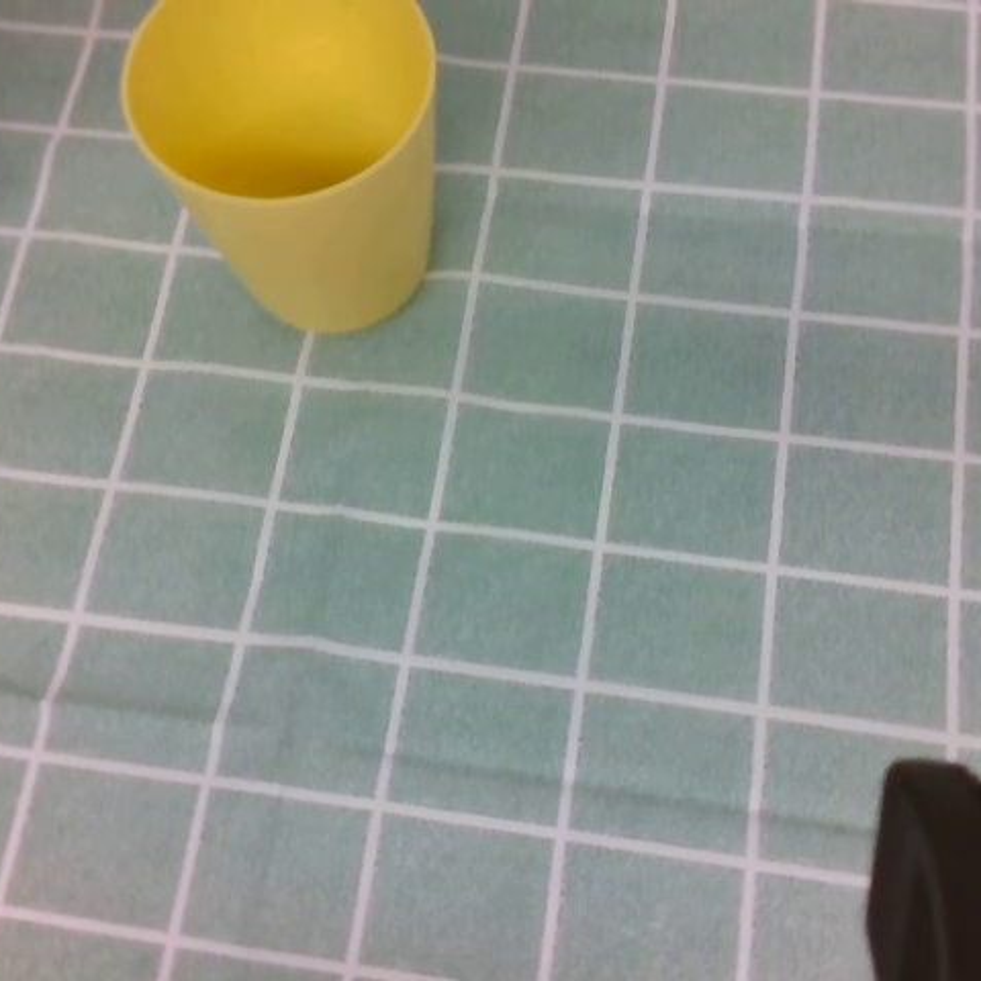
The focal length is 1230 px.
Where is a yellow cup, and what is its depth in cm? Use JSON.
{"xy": [281, 113], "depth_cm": 36.8}
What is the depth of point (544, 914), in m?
0.323
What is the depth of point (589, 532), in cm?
35.5
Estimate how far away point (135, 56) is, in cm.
31.1
